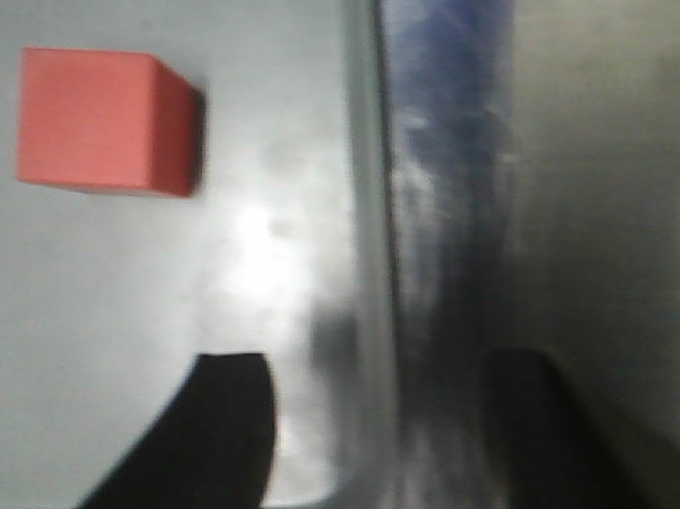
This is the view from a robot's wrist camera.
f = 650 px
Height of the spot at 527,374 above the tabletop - 0.096 metres
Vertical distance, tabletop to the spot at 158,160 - 0.033 metres
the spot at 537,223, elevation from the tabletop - 0.000 metres
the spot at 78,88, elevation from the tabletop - 0.040 metres
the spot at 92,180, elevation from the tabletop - 0.038 metres
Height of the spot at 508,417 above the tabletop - 0.105 metres
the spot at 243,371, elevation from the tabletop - 0.099 metres
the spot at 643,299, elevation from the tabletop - 0.000 metres
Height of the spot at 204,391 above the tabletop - 0.105 metres
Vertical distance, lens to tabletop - 0.201 metres
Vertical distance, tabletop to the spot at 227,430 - 0.112 metres
